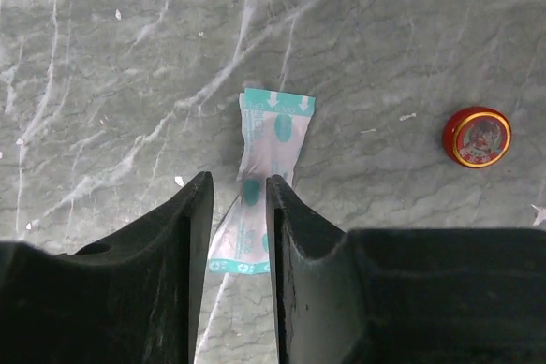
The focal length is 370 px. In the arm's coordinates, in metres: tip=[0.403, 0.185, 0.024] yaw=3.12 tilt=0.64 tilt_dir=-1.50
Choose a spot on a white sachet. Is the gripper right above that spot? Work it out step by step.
White sachet: at (274, 130)
Going straight down, the gripper lands at: (248, 167)
Error right in the image ≈ 0.011 m
Error up in the image ≈ 0.017 m
Image right, in the arm's axes = (cos(yaw), sin(yaw)) = (cos(3.12), sin(3.12)) = (-1.000, 0.022)
Image up, in the arm's axes = (-sin(yaw), cos(yaw)) = (-0.022, -1.000)
Move = error right * image right + error up * image up = 0.011 * (-1.000, 0.022) + 0.017 * (-0.022, -1.000) = (-0.011, -0.017) m
New position = tip + move = (0.403, 0.185) + (-0.011, -0.017) = (0.392, 0.168) m
Length of the move = sqrt((-0.011)^2 + (-0.017)^2) = 0.02025 m
Lined up (within 0.02 m)? 0.02025 >= 0.02, so no
